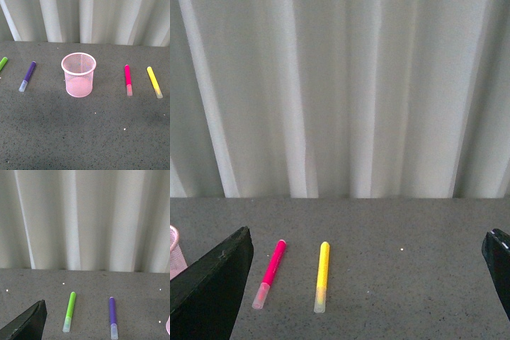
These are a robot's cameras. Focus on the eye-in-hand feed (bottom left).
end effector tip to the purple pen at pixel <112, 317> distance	36.8 centimetres
